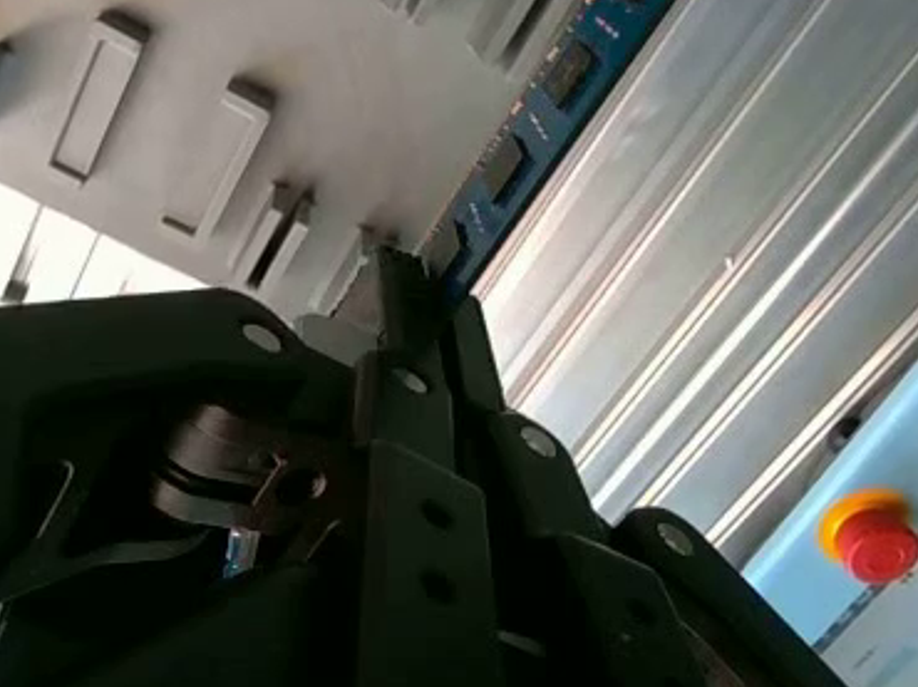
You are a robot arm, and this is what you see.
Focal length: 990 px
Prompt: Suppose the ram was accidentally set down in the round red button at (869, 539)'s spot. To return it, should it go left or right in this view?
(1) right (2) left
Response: 2

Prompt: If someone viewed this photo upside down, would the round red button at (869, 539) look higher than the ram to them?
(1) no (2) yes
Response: 2

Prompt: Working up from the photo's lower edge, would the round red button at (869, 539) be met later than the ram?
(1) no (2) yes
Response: 1

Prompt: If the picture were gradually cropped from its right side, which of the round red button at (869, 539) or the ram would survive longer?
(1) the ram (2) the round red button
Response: 1

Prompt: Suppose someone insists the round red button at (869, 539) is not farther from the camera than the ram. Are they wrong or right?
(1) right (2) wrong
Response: 2

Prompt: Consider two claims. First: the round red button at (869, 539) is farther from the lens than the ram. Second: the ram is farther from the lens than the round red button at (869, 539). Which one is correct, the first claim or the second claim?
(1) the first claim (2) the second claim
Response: 1

